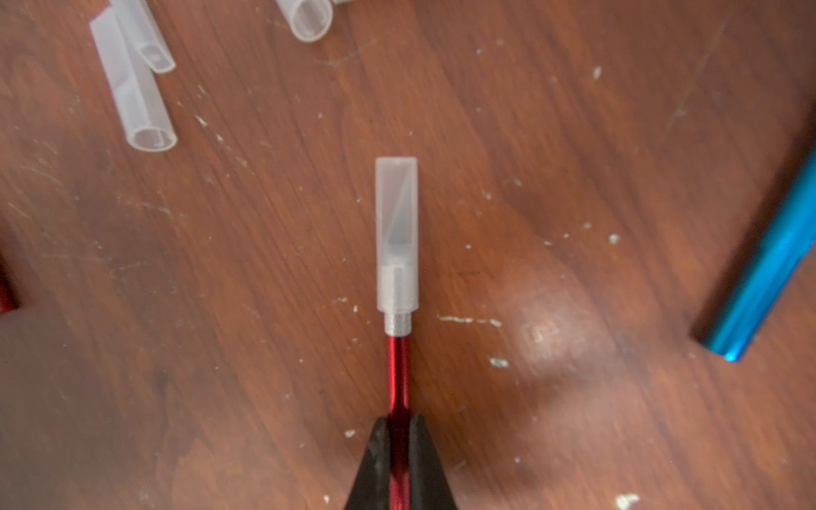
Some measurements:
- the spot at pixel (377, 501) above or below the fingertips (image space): below
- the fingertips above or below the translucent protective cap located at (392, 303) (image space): below
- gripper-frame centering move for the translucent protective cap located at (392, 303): left by 0.1 inches / up by 1.5 inches
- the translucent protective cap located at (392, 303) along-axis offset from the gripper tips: 0.4 inches
